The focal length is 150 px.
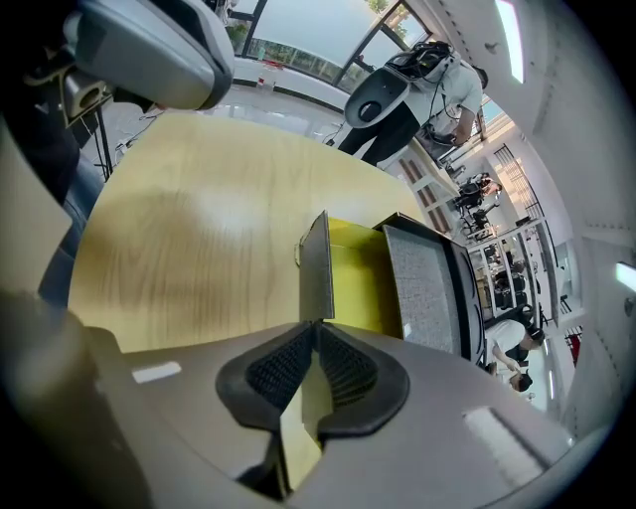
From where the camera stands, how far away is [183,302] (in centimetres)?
19.6

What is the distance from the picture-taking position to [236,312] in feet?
0.759

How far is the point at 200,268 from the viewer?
0.751 feet

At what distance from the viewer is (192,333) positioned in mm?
186

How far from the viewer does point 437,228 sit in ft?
13.867

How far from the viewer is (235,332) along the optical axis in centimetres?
21.8
